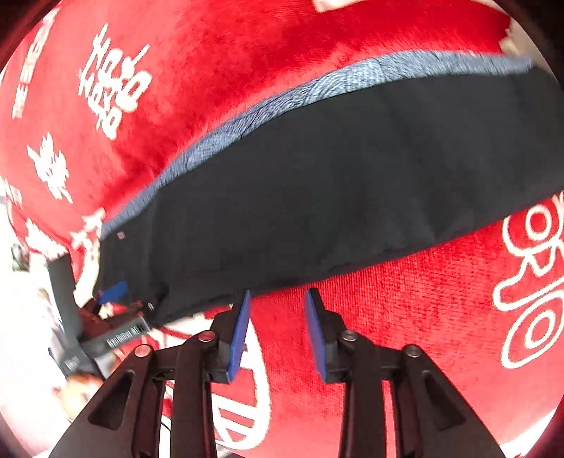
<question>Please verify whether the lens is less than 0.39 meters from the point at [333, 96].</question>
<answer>yep</answer>
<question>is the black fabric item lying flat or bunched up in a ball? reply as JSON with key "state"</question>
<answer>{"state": "lying flat"}</answer>
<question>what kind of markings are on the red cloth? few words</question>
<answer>white character-like and circular designs</answer>
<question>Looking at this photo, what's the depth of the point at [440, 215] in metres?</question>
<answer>0.130 meters</answer>
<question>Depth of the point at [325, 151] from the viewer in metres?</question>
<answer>0.177 meters</answer>
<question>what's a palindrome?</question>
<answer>A palindrome is a word or phrase that reads the same forwards and backwards, like "level".</answer>
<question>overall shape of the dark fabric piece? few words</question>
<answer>long, curved strip</answer>
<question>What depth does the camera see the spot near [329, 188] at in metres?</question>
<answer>0.174 meters</answer>
